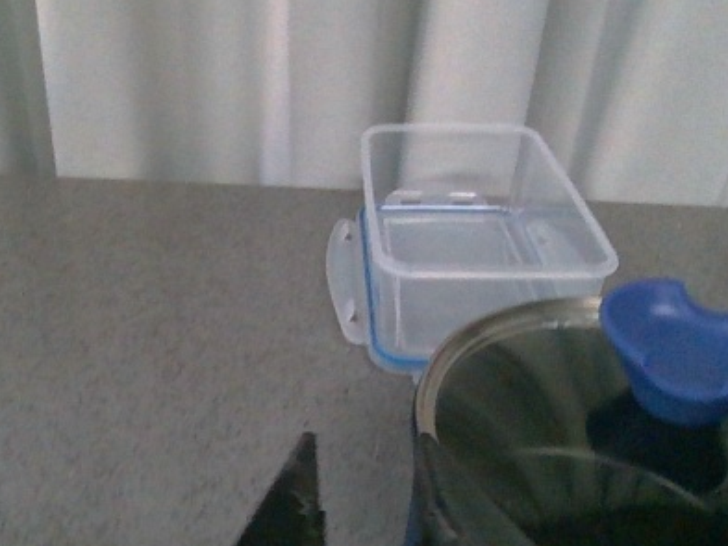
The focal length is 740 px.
Operator: what depth is pixel (488, 208) at
[centimeters] A rough figure will do.
Robot: 62 cm
Operator: what depth is pixel (26, 74) at
[centimeters] A rough figure will do.
Robot: 61 cm
Operator: In terms of distance to the camera, which is greater: pixel (702, 221) or pixel (225, 315)?
Robot: Pixel (702, 221)
